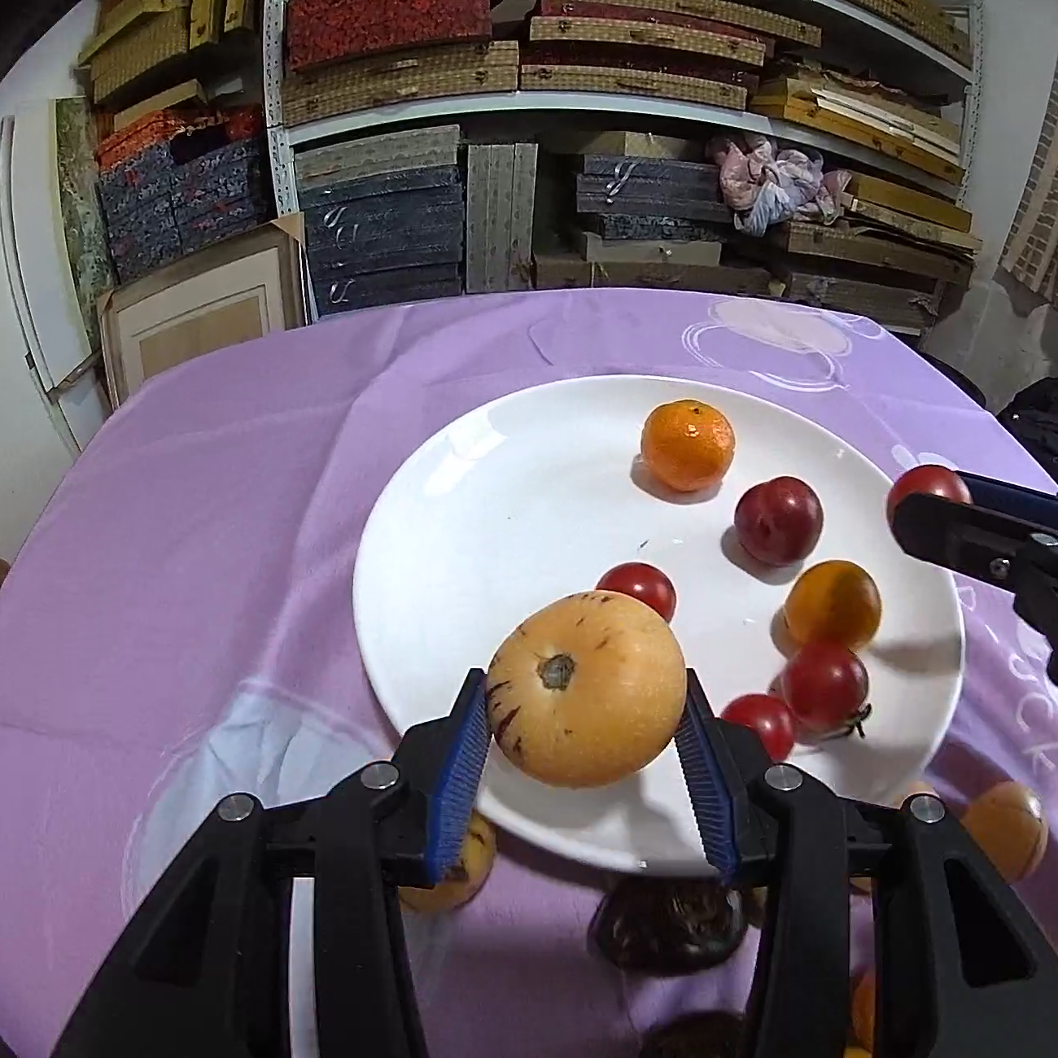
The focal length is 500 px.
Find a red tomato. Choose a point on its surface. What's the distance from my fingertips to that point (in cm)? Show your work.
Where the fingertips would meet: at (582, 684), depth ≈ 13.1 cm
Red tomato: at (642, 582), depth ≈ 18.0 cm
Forward = object depth - fingertip depth = 18.0 - 13.1 = 4.9 cm
Right of the fingertips ≈ 2.1 cm
Down from the fingertips ≈ -2.5 cm
Distance = sqrt(forward^2 + right^2 + down^2) = sqrt(4.9^2 + 2.1^2 + (-2.5)^2) = 5.9 cm
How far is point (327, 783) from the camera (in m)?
0.152
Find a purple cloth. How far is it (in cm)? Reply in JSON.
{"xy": [176, 589], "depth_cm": 20.9}
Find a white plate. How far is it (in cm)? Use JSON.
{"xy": [515, 509], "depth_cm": 24.0}
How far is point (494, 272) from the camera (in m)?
1.100
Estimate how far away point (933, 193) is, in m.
0.929
